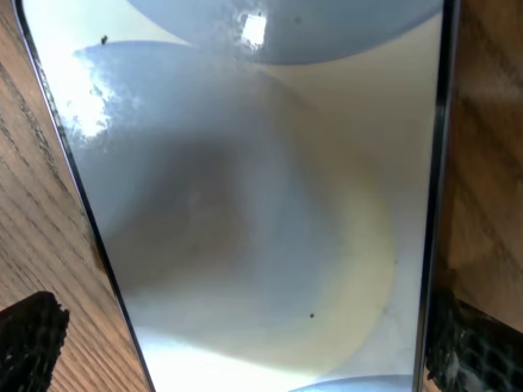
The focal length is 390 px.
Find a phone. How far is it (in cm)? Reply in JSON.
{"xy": [244, 78], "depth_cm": 7.6}
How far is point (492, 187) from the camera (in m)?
0.081
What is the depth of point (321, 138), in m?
0.080
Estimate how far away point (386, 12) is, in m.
0.069
